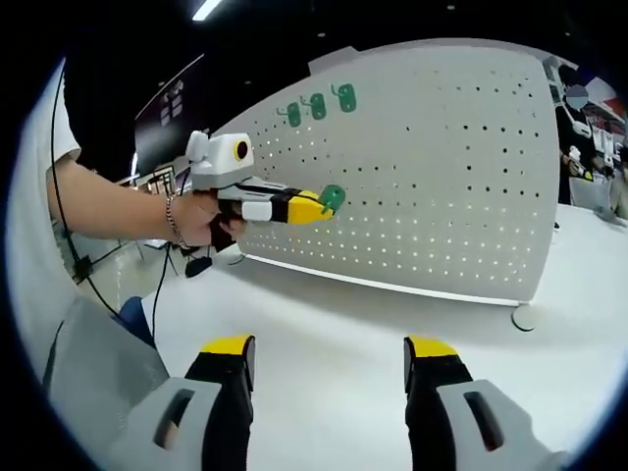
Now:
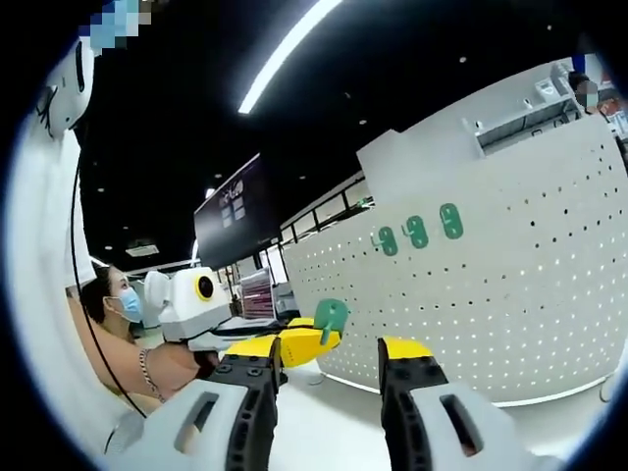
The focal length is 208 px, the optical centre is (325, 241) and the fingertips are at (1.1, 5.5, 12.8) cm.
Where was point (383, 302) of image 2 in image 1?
[289, 169]
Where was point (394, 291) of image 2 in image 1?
[298, 158]
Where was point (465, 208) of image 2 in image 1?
[364, 87]
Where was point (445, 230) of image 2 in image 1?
[341, 104]
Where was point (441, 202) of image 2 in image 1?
[340, 83]
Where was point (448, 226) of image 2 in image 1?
[344, 101]
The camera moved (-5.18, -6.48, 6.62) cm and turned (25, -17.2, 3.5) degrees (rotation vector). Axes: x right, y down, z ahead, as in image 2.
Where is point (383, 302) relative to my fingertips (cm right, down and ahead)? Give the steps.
Same point in image 1: (289, 169)
Lens distortion: too large to triangulate
Estimated depth ≈ 32.5 cm
Right of the camera ≈ 9.5 cm
Down from the camera ≈ 10.2 cm
Offset = (right, down, depth) - fingertips = (9.5, 10.2, 32.5) - (1.1, 5.5, 12.8) = (8.4, 4.7, 19.7) cm
Between the fingers? no
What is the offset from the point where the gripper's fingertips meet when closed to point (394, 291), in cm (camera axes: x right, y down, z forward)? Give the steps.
Same point in image 1: (298, 158)
Lens distortion: too large to triangulate
Estimated depth ≈ 30.6 cm
Right of the camera ≈ 10.8 cm
Down from the camera ≈ 7.9 cm
Offset = (right, down, depth) - fingertips = (10.8, 7.9, 30.6) - (1.1, 5.5, 12.8) = (9.7, 2.4, 17.8) cm
Between the fingers? no
